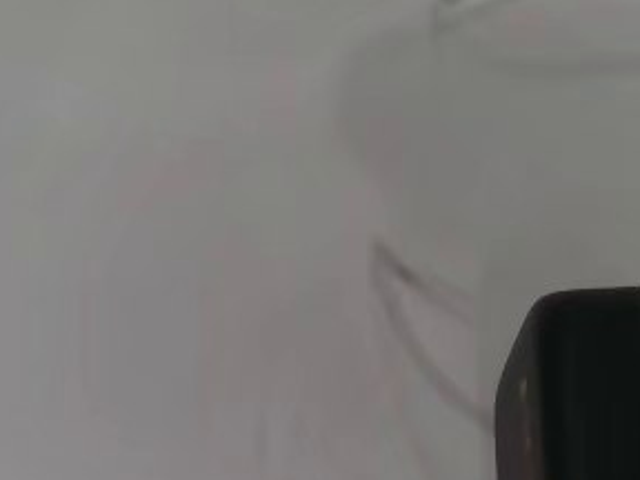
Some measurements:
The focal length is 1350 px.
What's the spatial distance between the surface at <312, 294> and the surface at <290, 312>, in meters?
0.007 meters

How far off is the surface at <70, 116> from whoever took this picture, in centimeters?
37.2 centimeters

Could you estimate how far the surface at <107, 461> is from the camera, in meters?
0.326 meters

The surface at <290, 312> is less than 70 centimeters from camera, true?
yes

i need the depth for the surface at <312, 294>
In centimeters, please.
32.2 centimeters

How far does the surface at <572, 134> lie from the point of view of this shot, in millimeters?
311 millimeters

